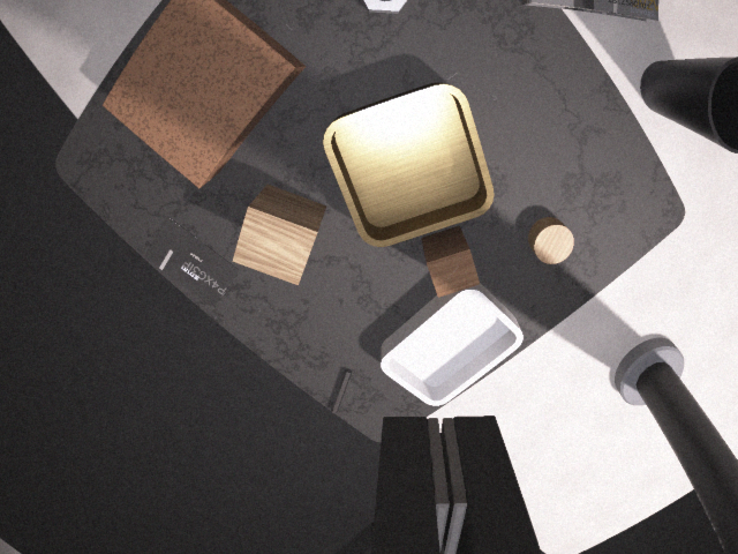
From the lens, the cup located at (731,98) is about 27 centimeters away.
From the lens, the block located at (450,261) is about 36 centimeters away.
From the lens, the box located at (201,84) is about 30 centimeters away.
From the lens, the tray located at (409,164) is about 38 centimeters away.
